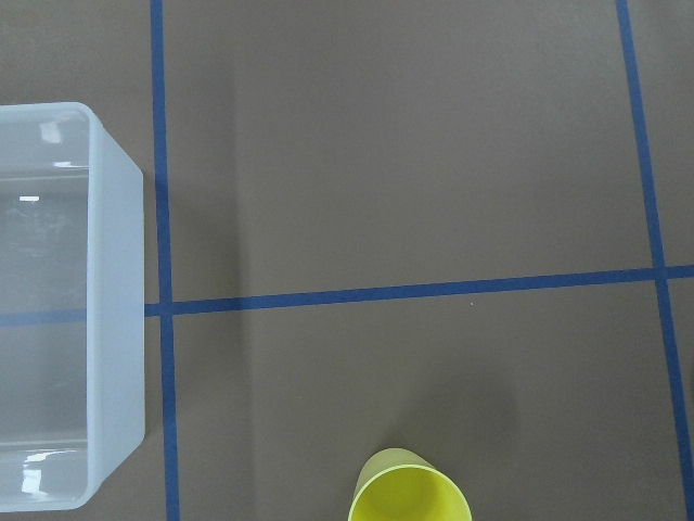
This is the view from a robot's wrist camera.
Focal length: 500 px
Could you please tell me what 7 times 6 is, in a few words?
It is 42.
Say the depth of the cup at (411,494). In mm, please. Number only.
385
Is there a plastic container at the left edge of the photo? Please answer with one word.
Yes
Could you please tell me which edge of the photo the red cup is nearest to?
The cup is yellow rather than red, and it is at the bottom edge.
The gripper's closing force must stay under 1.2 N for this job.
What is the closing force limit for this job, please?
1.2 N
Depth estimate for the box at (65,305), please. In mm, please. Number only.
394
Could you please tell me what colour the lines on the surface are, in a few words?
They are blue.
